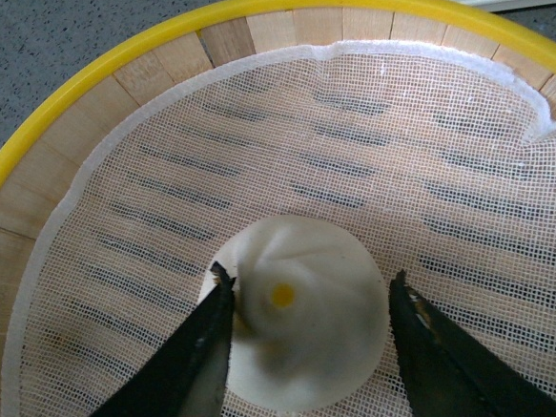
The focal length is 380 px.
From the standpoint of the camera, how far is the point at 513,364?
4.30 inches

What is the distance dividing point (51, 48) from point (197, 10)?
154mm

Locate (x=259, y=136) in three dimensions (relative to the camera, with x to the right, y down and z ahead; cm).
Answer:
(-0.7, -2.8, 14.9)

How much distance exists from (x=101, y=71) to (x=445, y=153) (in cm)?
12.3

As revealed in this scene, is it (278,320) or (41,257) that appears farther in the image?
(41,257)

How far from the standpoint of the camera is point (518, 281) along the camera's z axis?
0.117 meters

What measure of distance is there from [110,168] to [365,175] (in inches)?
3.83

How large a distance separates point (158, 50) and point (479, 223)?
125 mm

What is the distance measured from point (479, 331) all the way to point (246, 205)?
0.282 ft

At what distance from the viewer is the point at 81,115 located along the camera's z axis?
13.4 centimetres

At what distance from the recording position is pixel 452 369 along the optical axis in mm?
70

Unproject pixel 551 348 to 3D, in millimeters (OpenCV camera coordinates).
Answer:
(79, 40, 109)

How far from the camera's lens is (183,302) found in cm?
13.1

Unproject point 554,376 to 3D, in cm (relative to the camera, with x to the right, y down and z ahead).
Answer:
(7.7, 4.7, 10.6)

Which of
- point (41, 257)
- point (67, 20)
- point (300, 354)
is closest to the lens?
point (300, 354)

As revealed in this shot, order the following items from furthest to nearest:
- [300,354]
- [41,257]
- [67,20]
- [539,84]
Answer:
[67,20], [41,257], [539,84], [300,354]

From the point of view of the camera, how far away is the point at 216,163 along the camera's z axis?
0.485 ft

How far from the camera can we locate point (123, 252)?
0.140 meters

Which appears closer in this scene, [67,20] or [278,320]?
[278,320]

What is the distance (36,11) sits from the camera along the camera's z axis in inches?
9.70

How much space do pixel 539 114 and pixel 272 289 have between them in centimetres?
9.7

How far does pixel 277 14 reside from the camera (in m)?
0.132
